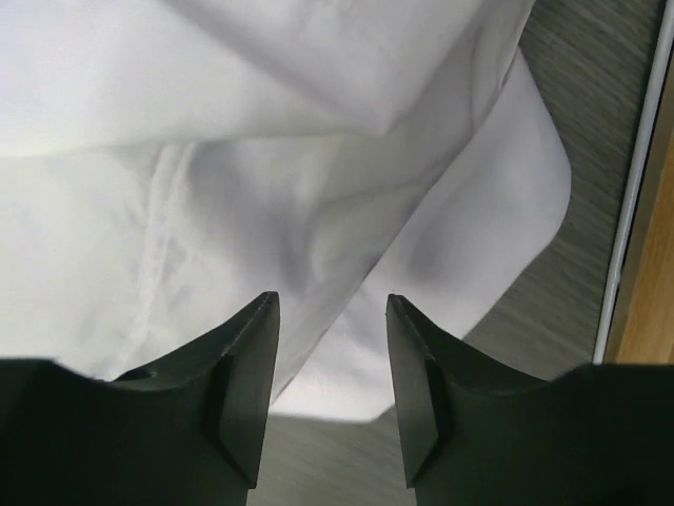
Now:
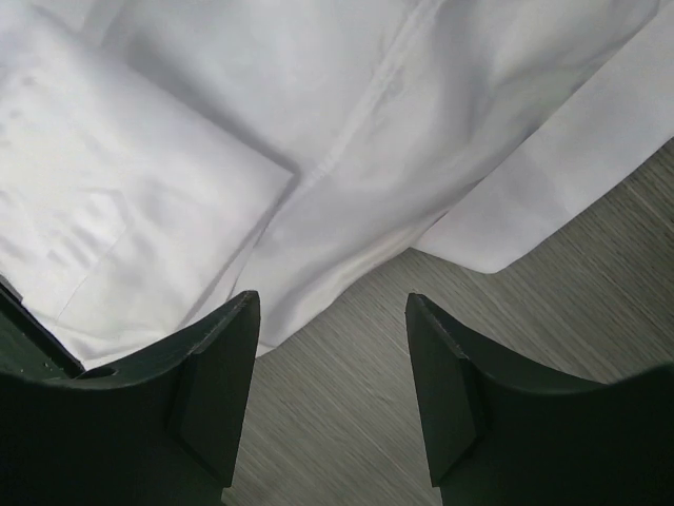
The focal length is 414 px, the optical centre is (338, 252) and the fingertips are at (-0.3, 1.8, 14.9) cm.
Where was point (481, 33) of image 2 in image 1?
[262, 176]
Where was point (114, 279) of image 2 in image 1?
out of view
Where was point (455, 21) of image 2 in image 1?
[220, 176]
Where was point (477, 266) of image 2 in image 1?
[348, 418]
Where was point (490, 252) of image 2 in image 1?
[357, 403]
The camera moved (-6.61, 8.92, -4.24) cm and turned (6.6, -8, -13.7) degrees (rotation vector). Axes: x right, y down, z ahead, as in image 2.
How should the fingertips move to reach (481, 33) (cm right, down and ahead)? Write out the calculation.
In image 1: (262, 176)
Lens distortion: small
Corrected for the turn = (262, 176) rotated by (-6.6, 8, 13.7) degrees = (335, 216)
Parallax in y = 216 - 33 = 183 px
Pixels from centre = 216 - 252 = -36 px
Depth = (focal length * move down - pixels from centre * move ahead) / parallax = (414 * 8.92 - (-36) * (-4.24)) / 183 = (3692.88 - 152.64) / 183 = 3540.24 / 183 = 19.3 cm
Right of the camera ≈ 6.8 cm
Down from the camera ≈ -10.3 cm
Offset = (right, down, depth) - fingertips = (6.8, -10.3, 19.3) - (-0.3, 1.8, 14.9) = (7.1, -12.1, 4.4) cm
Between the fingers? no
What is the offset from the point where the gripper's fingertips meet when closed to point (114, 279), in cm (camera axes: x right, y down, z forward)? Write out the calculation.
In image 1: out of view, so can't triangulate
Estimated depth ≈ 28.5 cm
Right of the camera ≈ -15.6 cm
Down from the camera ≈ 1.9 cm
Offset = (right, down, depth) - fingertips = (-15.6, 1.9, 28.5) - (-0.3, 1.8, 14.9) = (-15.3, 0.1, 13.6) cm
Between the fingers? no
